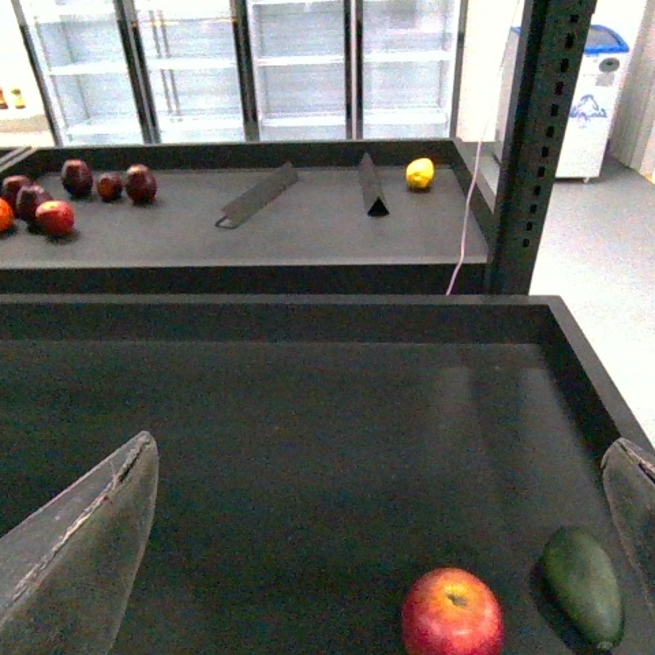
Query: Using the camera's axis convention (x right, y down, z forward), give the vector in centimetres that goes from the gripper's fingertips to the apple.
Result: (8.0, 19.0, 30.8)
